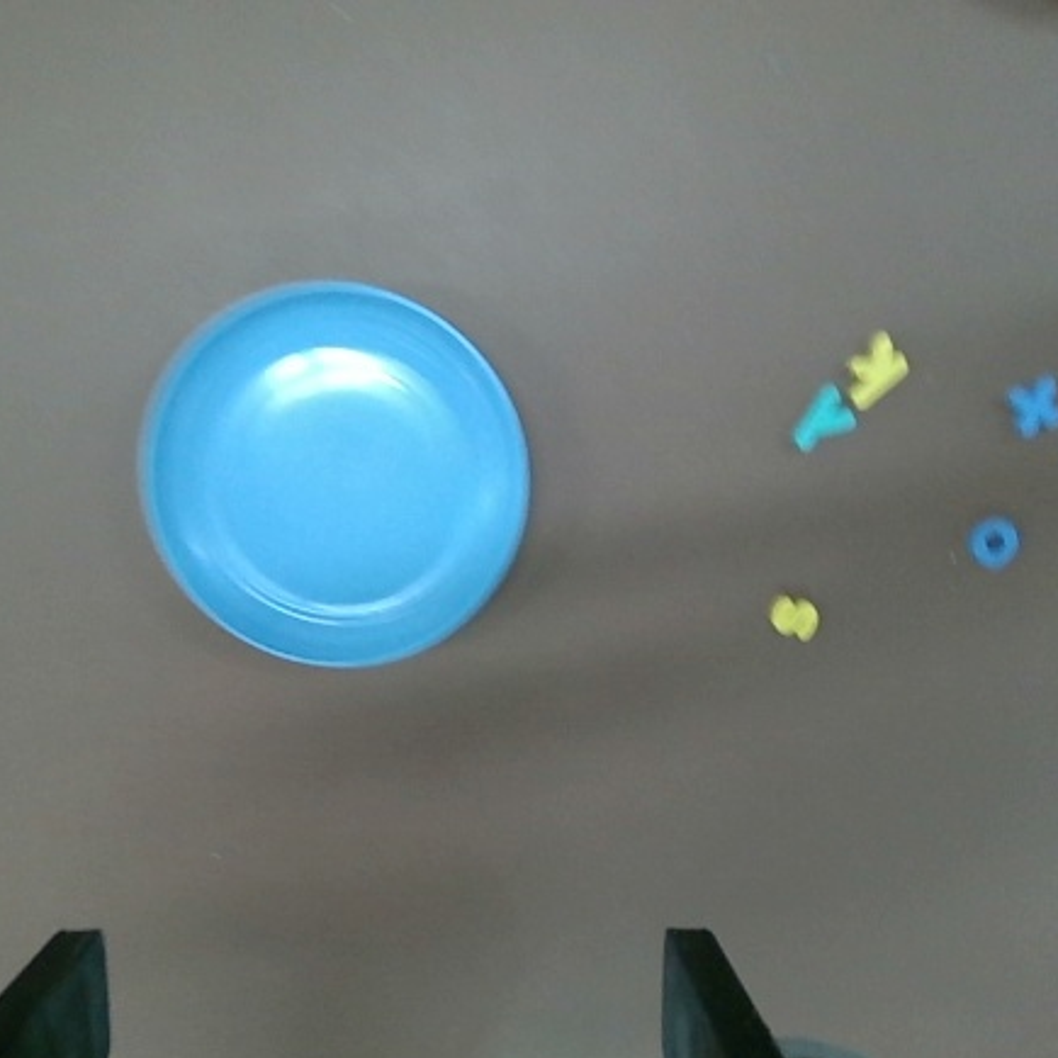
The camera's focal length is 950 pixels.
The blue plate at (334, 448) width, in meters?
0.199 m.
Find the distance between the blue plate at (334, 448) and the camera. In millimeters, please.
502 mm.
